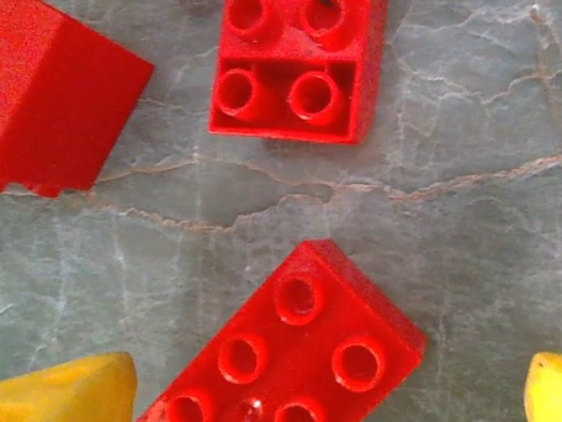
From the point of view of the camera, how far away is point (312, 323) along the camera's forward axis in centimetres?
9.2

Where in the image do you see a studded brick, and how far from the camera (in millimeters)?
(276, 385), 93 millimeters

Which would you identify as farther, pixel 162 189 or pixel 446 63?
pixel 162 189

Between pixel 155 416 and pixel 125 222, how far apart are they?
0.050 meters

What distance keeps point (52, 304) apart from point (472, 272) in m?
0.110

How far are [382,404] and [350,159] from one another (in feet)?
0.180

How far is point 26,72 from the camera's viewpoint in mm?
102

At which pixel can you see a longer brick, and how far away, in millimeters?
(301,15), 91 millimeters

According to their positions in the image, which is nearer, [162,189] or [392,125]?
[392,125]

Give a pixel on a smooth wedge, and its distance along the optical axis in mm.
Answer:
(30, 83), 102 mm

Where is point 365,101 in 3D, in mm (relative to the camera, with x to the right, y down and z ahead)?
(17, -23, 98)

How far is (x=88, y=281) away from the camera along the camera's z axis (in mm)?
134

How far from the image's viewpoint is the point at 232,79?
0.097 metres

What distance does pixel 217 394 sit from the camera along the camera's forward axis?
98 mm

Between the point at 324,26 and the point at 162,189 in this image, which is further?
the point at 162,189

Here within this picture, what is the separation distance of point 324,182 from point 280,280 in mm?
29

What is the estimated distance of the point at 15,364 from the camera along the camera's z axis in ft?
0.465

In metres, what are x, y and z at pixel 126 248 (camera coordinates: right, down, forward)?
(-0.040, 0.010, 0.131)

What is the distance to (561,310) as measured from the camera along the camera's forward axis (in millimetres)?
93

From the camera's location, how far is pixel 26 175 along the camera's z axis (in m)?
0.114
